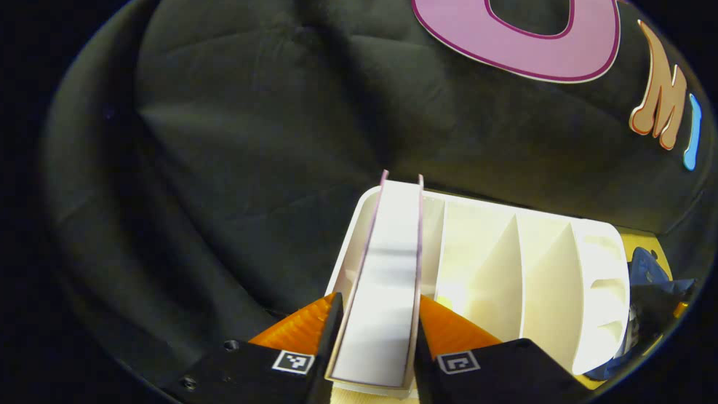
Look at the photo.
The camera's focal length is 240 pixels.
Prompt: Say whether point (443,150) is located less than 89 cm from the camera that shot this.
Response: yes

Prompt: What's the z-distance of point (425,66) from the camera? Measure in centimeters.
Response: 26.3 cm

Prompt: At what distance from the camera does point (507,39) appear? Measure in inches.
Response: 6.8 in

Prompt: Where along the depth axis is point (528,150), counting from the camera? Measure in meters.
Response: 0.294 m

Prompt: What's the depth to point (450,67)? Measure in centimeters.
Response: 25.1 cm

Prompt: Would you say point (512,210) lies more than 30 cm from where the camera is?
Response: no

